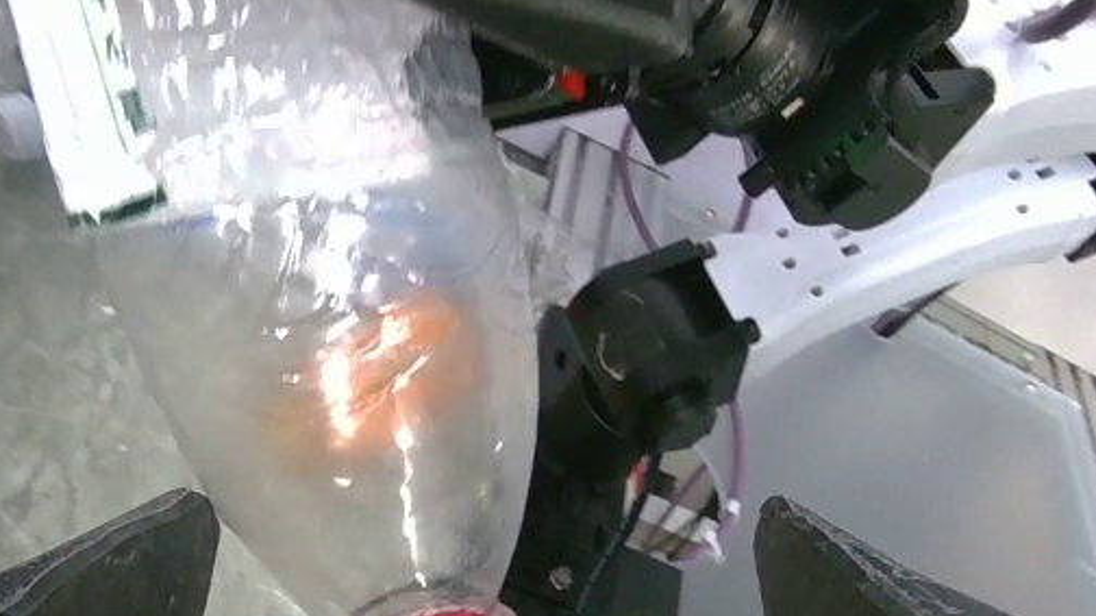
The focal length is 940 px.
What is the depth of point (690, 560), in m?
0.549
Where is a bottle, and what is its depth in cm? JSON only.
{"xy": [275, 162], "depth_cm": 12.5}
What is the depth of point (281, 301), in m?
0.128
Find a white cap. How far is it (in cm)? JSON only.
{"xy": [11, 107], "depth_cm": 46.9}
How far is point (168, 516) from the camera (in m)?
0.131
